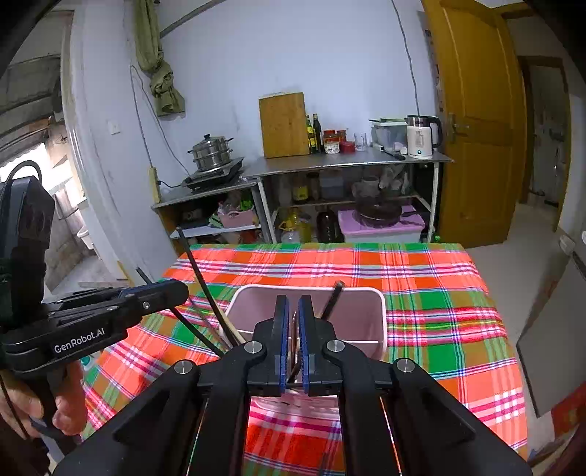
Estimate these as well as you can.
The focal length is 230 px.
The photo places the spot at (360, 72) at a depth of 112 cm.
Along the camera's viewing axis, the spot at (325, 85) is 121 cm out.
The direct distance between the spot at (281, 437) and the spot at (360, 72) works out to 173 cm.
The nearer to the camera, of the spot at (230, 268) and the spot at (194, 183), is the spot at (230, 268).
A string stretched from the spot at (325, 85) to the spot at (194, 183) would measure 106 cm.
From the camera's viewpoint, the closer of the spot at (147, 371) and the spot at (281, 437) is the spot at (281, 437).
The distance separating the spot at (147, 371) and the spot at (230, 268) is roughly 30 cm.
